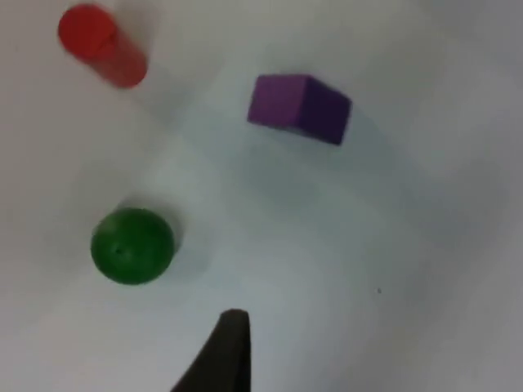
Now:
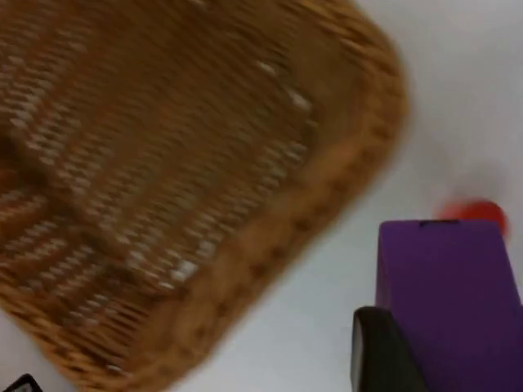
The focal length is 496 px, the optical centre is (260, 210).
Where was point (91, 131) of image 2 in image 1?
out of view
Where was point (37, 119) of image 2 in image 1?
out of view
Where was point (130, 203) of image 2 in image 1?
out of view
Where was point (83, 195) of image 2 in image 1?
out of view
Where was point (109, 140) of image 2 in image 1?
out of view
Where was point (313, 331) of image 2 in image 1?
[15, 246]
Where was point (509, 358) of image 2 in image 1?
on the gripper
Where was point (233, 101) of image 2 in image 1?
out of view
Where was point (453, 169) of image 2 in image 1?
[106, 10]
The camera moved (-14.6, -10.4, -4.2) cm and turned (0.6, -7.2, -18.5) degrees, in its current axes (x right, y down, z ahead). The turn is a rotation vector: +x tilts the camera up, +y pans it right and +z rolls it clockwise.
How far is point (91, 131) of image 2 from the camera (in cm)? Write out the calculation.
In image 1: out of view, so can't triangulate
Depth by eye ≈ 38.0 cm
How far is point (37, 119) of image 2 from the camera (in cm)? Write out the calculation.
In image 1: out of view, so can't triangulate
Depth by eye ≈ 38.6 cm
